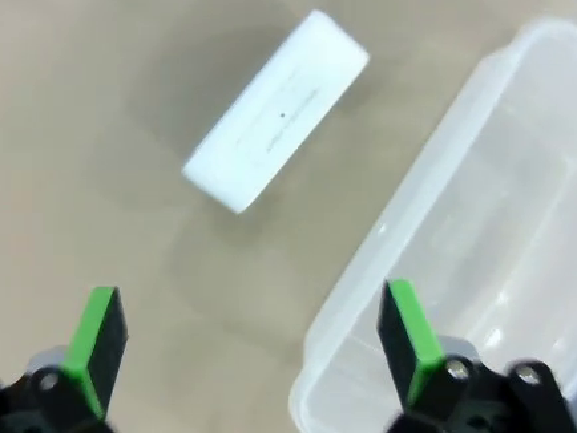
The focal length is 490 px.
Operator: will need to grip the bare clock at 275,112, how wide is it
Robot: 4.8 cm.
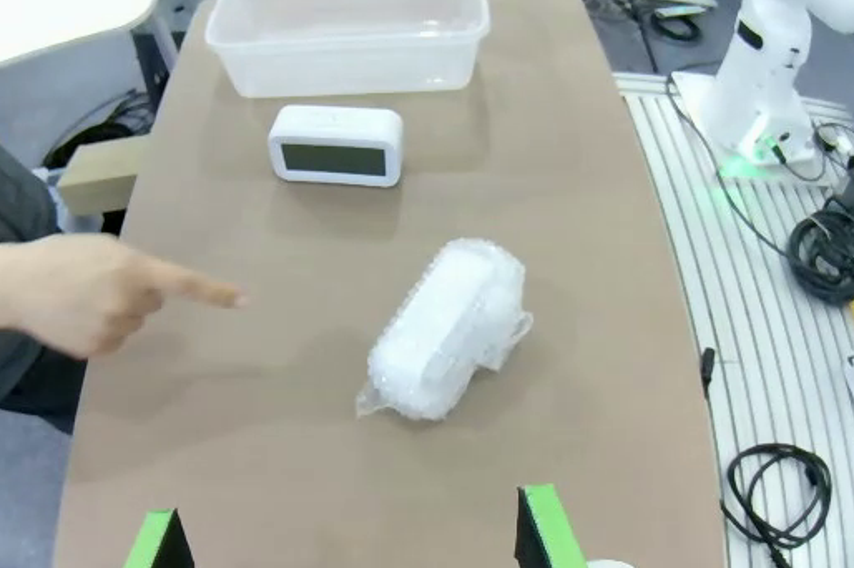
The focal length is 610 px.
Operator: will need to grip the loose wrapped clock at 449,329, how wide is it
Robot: 8.9 cm.
